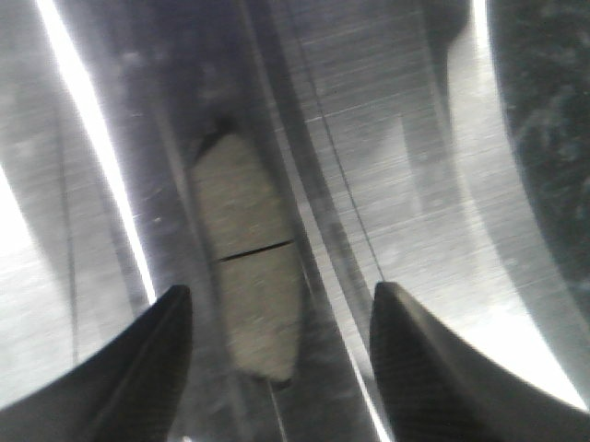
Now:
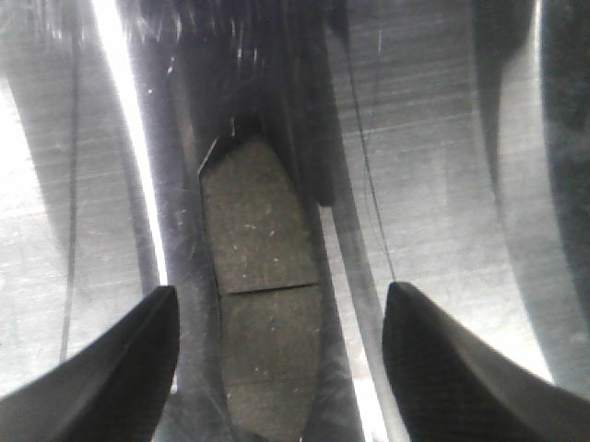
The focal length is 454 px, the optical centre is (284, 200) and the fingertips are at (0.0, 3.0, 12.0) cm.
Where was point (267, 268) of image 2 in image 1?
[249, 234]
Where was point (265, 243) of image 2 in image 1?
[245, 213]
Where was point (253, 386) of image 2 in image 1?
[247, 333]
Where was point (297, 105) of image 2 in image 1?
[261, 103]
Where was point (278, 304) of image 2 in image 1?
[262, 262]
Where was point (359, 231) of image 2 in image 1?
[328, 196]
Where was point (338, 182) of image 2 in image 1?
[305, 158]
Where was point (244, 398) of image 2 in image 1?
[241, 344]
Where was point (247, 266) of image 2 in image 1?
[233, 234]
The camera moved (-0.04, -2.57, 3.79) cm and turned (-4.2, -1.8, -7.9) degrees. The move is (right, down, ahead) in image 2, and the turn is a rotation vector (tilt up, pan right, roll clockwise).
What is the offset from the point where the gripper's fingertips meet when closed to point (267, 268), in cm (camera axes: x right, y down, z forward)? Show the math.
In image 1: (249, 234)
Lens distortion: small
Corrected for the turn = (249, 234) rotated by (4.2, 1.8, 7.9) degrees = (261, 197)
Shift in y = 197 - 268 = -71 px
Pixels from centre = 197 - 200 = -3 px
Depth = (focal length * move down - pixels from centre * move ahead) / shift = (454 * (-2.57) - (-3) * 3.79) / (-71) = (-1166.78 - (-11.37)) / (-71) = -1155.41 / (-71) = 16.3 cm
Right of the camera = (x - centre x) * depth / focal length = (267 - 284) * 16.3 / 454 = -0.6 cm
Down from the camera = (y - centre y) * depth / focal length = (268 - 200) * 16.3 / 454 = 2.4 cm
From the fingertips = (right, down, depth) - fingertips = (-0.6, 2.4, 16.3) - (0.0, 3.0, 12.0) = (-0.6, -0.6, 4.3) cm
Is that point where the fingertips would close? no
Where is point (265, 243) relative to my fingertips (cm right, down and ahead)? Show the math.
In image 1: (245, 213)
Lens distortion: small
Corrected for the turn = (245, 213) rotated by (4.2, 1.8, 7.9) degrees = (260, 175)
Shift in y = 175 - 243 = -68 px
Pixels from centre = 175 - 200 = -25 px
Depth = (focal length * move down - pixels from centre * move ahead) / shift = (454 * (-2.57) - (-25) * 3.79) / (-68) = (-1166.78 - (-94.75)) / (-68) = -1072.03 / (-68) = 15.8 cm
Right of the camera = (x - centre x) * depth / focal length = (265 - 284) * 15.8 / 454 = -0.7 cm
Down from the camera = (y - centre y) * depth / focal length = (243 - 200) * 15.8 / 454 = 1.5 cm
From the fingertips = (right, down, depth) - fingertips = (-0.7, 1.5, 15.8) - (0.0, 3.0, 12.0) = (-0.7, -1.5, 3.8) cm
Is that point where the fingertips would close? no
